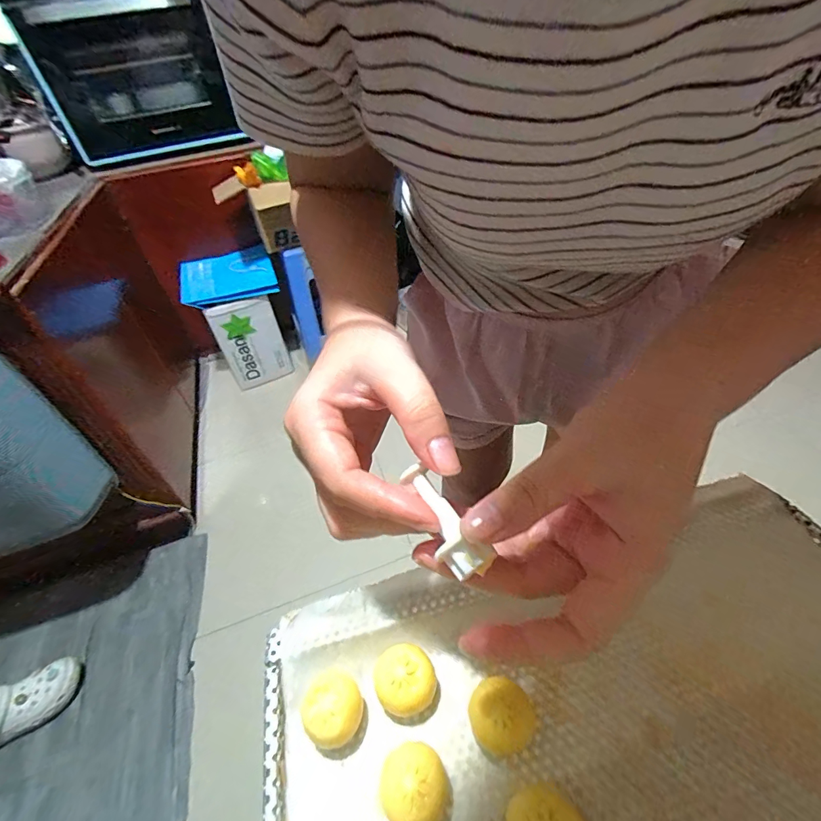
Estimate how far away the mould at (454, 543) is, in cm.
17.1
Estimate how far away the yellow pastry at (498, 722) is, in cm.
18.3
